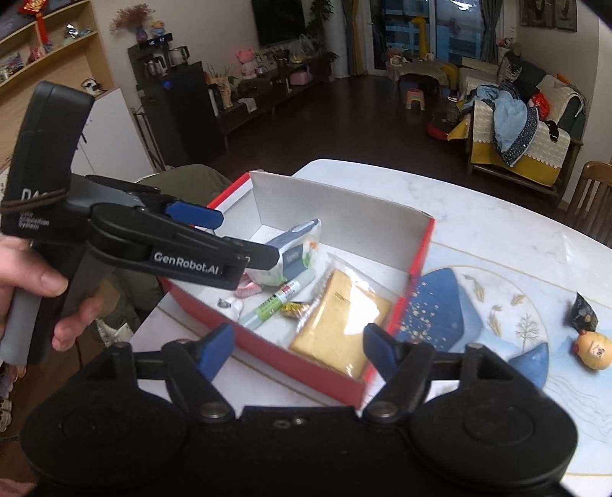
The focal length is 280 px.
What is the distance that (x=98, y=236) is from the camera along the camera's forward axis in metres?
0.10

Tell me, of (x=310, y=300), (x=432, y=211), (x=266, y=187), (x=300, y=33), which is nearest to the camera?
(x=310, y=300)

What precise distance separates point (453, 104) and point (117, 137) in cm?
271.6

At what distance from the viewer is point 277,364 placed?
28.5 centimetres

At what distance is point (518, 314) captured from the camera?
30.6cm

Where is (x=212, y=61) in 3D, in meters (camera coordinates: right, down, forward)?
(-0.851, -1.947, 2.183)

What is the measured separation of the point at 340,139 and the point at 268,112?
1.13m

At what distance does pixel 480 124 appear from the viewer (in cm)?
133.5

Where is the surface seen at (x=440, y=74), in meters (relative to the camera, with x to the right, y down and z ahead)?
(1.560, -2.077, 2.373)

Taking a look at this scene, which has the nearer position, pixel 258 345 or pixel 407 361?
pixel 407 361

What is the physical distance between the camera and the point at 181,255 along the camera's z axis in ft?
0.41

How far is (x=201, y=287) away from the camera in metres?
0.40

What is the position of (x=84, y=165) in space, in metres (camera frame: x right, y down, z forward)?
(-1.331, -0.592, 1.314)

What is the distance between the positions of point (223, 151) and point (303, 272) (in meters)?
2.25

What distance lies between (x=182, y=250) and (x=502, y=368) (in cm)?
13.6

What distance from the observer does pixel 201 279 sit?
137 mm

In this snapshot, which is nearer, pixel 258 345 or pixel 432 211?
pixel 258 345

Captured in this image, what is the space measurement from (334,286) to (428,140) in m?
2.34

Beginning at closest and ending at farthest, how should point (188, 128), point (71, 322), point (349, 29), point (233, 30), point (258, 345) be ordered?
1. point (71, 322)
2. point (258, 345)
3. point (188, 128)
4. point (233, 30)
5. point (349, 29)

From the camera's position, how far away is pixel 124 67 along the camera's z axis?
1.49m

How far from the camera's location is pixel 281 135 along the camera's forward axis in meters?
2.44

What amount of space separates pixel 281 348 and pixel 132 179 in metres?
1.95

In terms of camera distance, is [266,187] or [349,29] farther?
[349,29]
